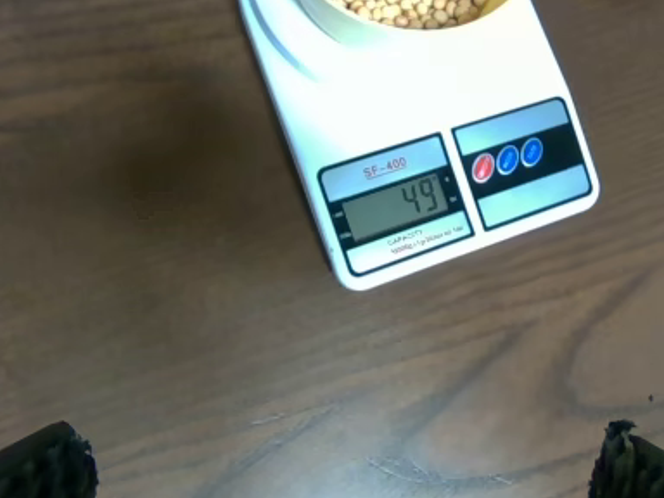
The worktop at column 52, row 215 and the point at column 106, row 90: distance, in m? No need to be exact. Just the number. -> 0.07
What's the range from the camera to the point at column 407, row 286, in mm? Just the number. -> 289
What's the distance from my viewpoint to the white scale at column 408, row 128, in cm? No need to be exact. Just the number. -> 28
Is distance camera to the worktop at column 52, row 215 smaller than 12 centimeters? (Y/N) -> N
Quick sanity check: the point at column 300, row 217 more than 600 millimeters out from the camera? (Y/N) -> N
